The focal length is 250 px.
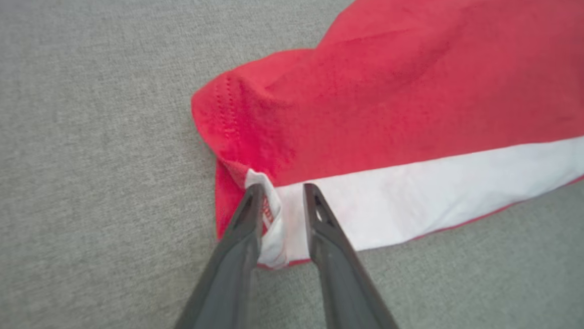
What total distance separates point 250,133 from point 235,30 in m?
0.084

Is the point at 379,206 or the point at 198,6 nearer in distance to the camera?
the point at 379,206

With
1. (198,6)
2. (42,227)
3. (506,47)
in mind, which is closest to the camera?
(42,227)

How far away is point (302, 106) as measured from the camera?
106mm

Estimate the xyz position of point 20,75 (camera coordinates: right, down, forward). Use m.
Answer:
(-0.132, -0.043, 0.111)

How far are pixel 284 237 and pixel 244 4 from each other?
0.508 ft

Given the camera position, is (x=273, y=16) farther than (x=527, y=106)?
Yes

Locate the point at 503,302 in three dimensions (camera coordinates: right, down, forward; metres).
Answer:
(0.111, 0.073, 0.129)

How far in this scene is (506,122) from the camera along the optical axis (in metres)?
0.127

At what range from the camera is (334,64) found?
0.341ft

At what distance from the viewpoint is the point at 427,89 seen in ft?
0.386

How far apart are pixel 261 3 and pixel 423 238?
178 mm

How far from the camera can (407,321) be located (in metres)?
0.112

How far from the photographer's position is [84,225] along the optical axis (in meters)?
0.092

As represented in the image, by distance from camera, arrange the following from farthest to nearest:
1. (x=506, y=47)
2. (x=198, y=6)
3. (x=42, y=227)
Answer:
(x=198, y=6) → (x=506, y=47) → (x=42, y=227)

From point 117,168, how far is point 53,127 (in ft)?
0.119

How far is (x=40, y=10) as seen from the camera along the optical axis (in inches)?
5.14

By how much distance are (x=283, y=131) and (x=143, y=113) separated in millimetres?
68

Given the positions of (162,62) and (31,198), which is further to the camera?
(162,62)

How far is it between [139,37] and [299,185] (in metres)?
0.122

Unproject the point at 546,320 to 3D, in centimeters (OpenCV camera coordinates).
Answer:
(14.2, 8.8, 13.4)

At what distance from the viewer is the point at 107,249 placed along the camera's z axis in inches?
3.60

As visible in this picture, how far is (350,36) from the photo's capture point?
0.106 m
